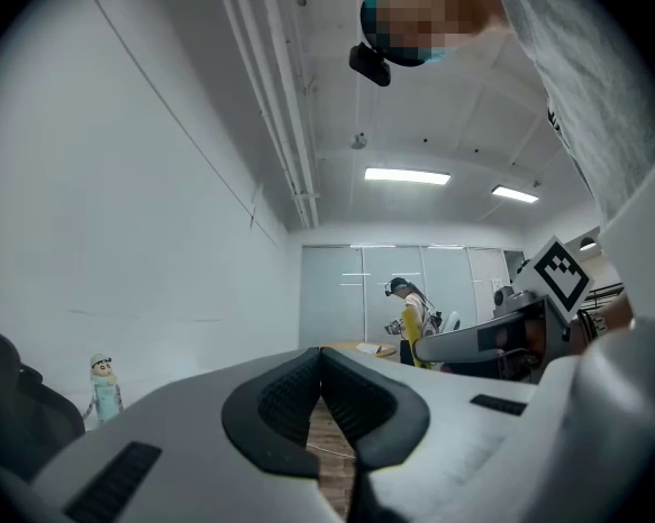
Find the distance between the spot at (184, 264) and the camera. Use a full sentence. The camera sees the spot at (184, 264) at a depth of 0.85 m.
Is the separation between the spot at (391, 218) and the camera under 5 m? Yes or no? Yes
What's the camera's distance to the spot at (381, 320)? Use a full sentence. Relative to the camera, the spot at (381, 320) sits at a depth of 2.64 m.
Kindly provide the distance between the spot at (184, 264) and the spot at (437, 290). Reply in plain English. Straight-line distance, the spot at (184, 264) to the spot at (437, 290): 3.42 m.
